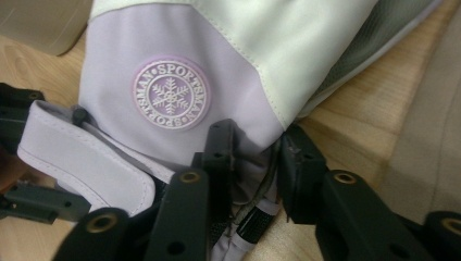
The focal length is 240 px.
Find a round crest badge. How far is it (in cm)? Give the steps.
Pixel: (170, 89)
Edges: (145, 66), (199, 119)
Size in the image = √((199 − 145)² + (119 − 66)²) = 76 px
Physical size ≈ 2.9 cm
Depth = focal length × physical size / size in the image = 240 × 2.9 / 76 = 9.2 cm
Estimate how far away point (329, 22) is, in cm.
7.9
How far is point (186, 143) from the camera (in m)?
0.10
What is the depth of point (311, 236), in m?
0.11
